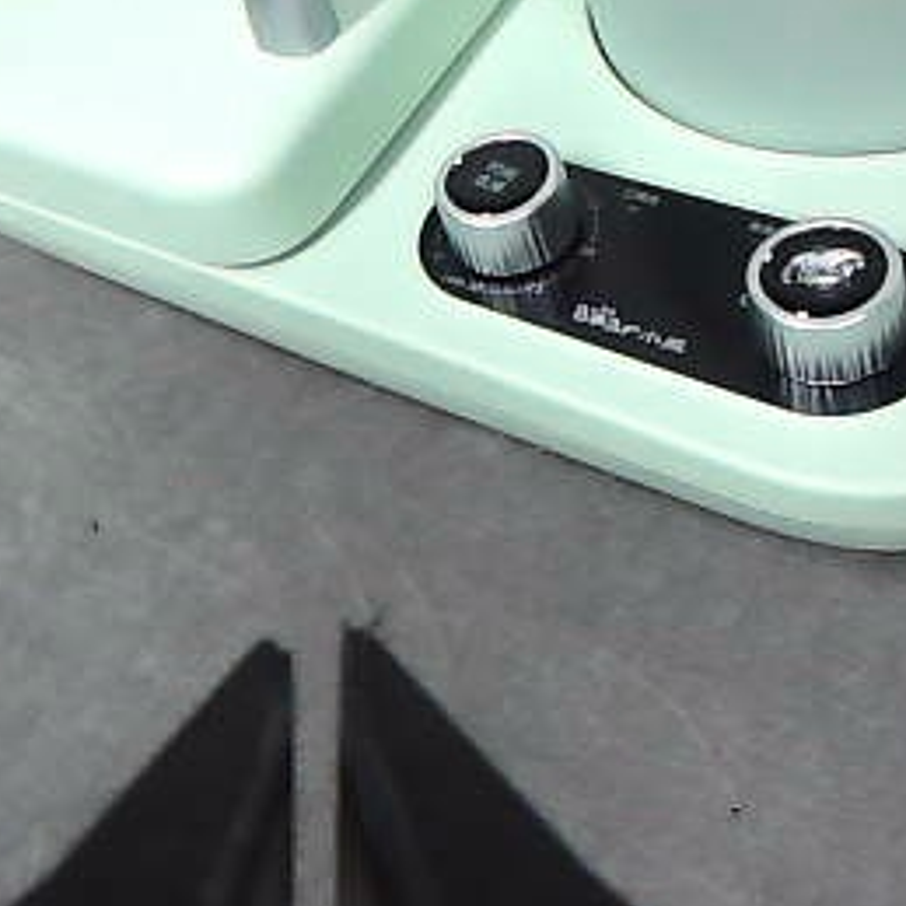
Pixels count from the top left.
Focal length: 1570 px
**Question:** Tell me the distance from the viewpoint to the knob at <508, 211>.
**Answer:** Approx. 38.5 cm.

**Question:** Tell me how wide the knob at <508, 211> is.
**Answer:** Approx. 3.3 cm.

